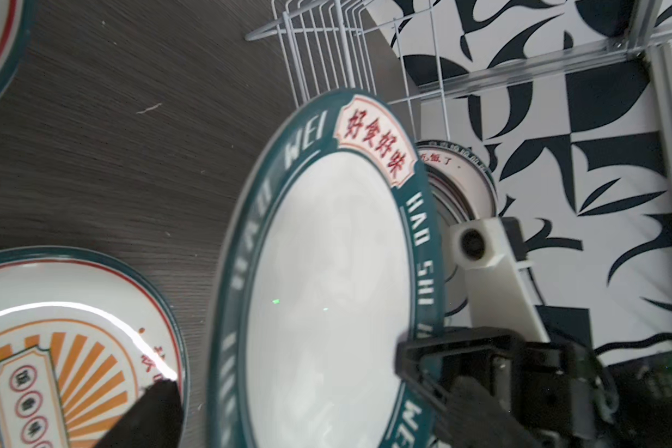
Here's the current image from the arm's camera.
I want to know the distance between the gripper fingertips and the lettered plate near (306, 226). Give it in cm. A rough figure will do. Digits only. 6
